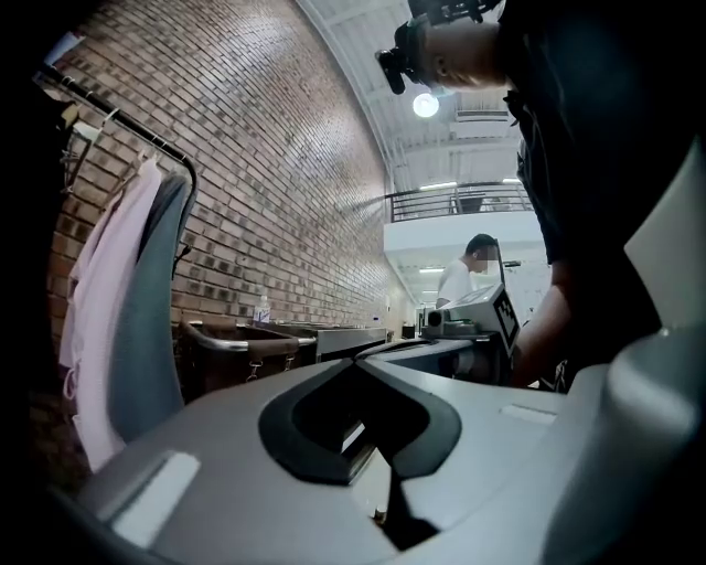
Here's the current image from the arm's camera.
quick check: the spot at 303,129 or the brick wall at 276,166 closer to cam?
The brick wall at 276,166, it seems.

Checking: how far is the spot at 289,210 from my camera right now?
Its depth is about 40.1 inches.

distance camera the spot at 276,340
About 15.1 inches from the camera.

depth of the spot at 407,353
It's 4.8 inches away.

How far is the spot at 359,182 from me, looking through this camera?
About 86.6 inches.

From the camera, how far is the spot at 354,312?
About 75.6 inches.

How far is the brick wall at 276,166 away from the spot at 466,214?
Around 127.0 inches, point to point.

